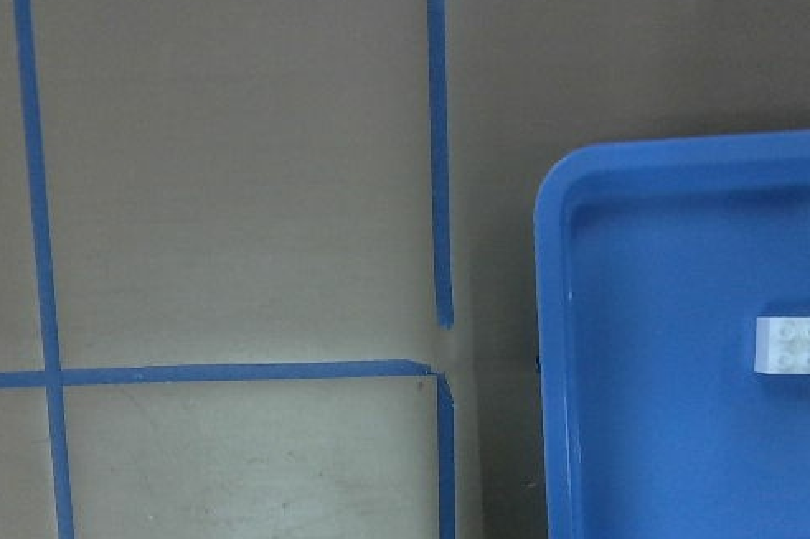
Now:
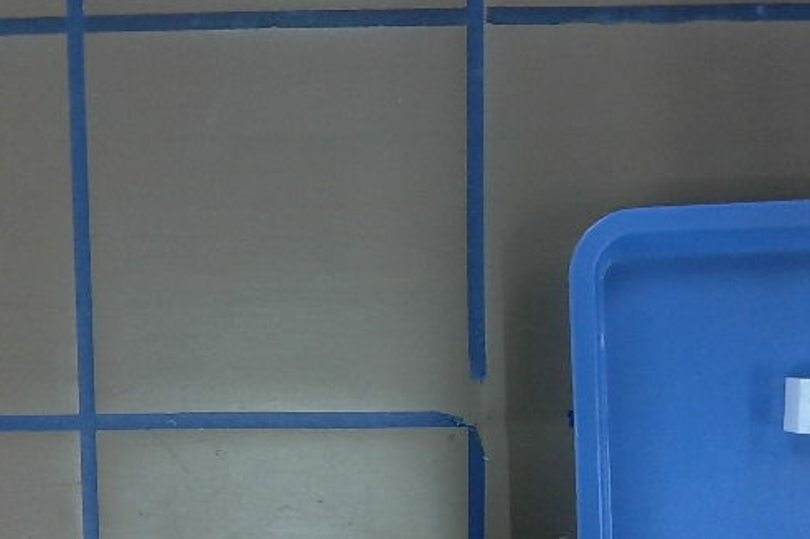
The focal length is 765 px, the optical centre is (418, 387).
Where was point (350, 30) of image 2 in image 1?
out of view
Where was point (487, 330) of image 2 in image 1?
[453, 276]
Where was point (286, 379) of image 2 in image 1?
[251, 331]
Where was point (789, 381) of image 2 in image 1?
[759, 321]
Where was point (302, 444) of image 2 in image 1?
[270, 395]
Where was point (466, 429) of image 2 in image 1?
[434, 377]
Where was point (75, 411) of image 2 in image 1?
[40, 367]
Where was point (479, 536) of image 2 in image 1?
[450, 484]
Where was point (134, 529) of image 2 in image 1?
[104, 485]
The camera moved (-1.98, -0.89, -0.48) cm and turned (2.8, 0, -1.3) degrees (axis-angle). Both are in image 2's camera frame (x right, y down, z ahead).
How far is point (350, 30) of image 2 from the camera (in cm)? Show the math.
Same point in image 1: out of view, so can't triangulate
Estimated depth ≈ 45.7 cm
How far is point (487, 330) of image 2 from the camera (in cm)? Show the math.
Same point in image 1: (453, 276)
Lens distortion: small
Without the rotation = (453, 276) rotated by (-2.8, 0, 1.3) degrees = (455, 315)
Shift in x = 455 - 487 = -32 px
Pixels from centre = 455 - 418 = 37 px
Depth = (focal length * move right - pixels from centre * move ahead) / shift = (765 * (-1.98) - 37 * (-0.48)) / (-32) = (-1514.7 - (-17.76)) / (-32) = -1496.94 / (-32) = 46.8 cm
